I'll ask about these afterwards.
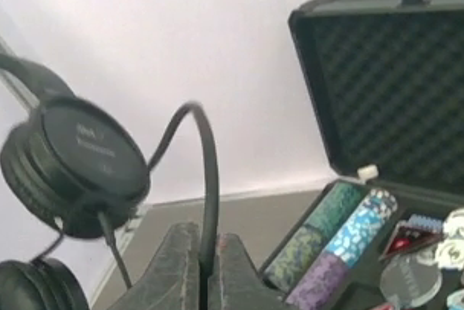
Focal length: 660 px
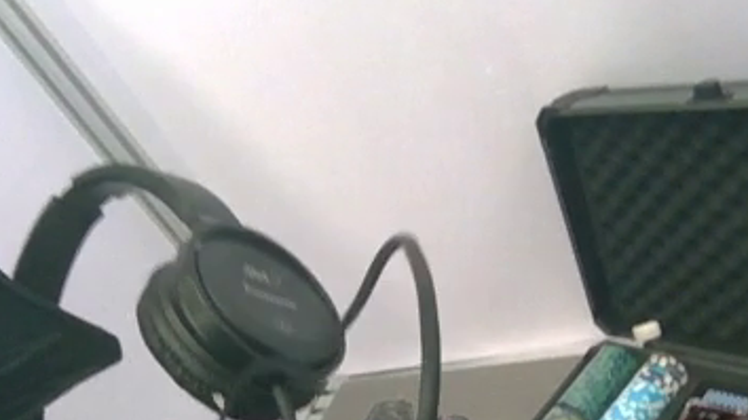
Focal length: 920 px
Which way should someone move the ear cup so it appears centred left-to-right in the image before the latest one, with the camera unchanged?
right
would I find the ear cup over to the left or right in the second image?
left
